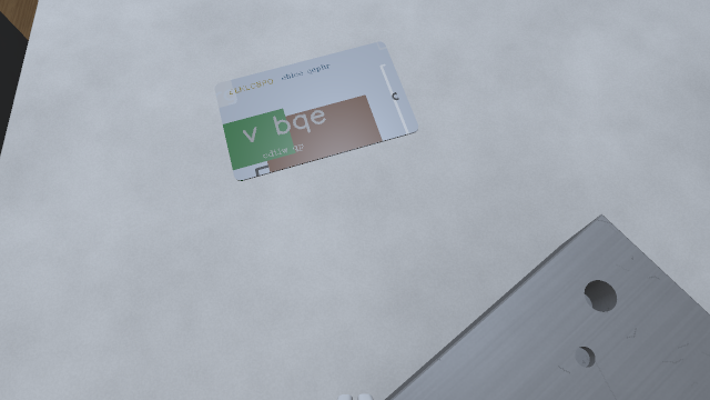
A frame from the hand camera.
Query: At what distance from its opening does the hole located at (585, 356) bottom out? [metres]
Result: roughly 0.004m
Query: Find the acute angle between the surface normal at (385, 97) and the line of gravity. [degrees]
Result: roughly 0 deg
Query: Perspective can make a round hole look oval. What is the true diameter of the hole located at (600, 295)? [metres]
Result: roughly 0.010m
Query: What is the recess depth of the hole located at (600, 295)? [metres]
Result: roughly 0.017m
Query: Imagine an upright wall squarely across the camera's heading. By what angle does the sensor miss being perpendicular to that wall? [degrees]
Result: roughly 22 deg
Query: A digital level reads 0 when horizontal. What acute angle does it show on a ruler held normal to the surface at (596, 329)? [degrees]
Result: roughly 90 deg
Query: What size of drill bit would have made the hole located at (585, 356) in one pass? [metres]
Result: roughly 0.006m
